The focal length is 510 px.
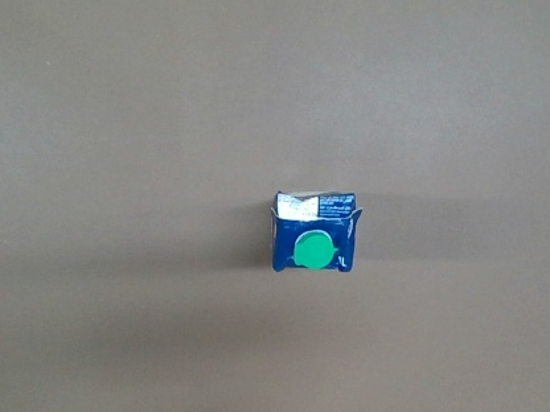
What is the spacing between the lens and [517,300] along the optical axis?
616mm

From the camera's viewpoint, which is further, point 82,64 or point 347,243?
point 82,64

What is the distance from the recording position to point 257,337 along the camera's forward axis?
2.122ft

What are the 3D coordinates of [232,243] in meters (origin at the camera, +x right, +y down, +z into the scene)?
(-0.052, 0.047, 0.639)

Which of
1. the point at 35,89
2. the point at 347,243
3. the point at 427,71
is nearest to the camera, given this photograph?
the point at 347,243

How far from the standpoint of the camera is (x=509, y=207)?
60.8 centimetres

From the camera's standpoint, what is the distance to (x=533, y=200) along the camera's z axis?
23.79 inches

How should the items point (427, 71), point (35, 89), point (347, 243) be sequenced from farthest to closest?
point (35, 89), point (427, 71), point (347, 243)

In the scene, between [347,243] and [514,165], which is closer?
[347,243]

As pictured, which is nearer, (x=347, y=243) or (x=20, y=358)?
(x=347, y=243)

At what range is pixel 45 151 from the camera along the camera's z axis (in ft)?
2.12

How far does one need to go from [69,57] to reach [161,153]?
0.15 meters

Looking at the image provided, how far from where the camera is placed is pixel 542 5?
0.59 meters

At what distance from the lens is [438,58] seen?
1.970 ft

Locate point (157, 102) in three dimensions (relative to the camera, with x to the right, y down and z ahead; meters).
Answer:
(-0.137, -0.122, 0.632)

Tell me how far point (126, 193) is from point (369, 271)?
31.4 centimetres

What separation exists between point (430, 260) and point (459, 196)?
87 millimetres

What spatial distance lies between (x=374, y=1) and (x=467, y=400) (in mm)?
509

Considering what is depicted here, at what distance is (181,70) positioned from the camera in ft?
2.06

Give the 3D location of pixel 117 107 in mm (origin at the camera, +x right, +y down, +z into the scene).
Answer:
(-186, -116, 636)

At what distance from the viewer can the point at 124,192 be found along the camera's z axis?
0.64 m

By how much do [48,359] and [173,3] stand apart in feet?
1.54

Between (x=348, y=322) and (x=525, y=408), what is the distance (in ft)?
0.86
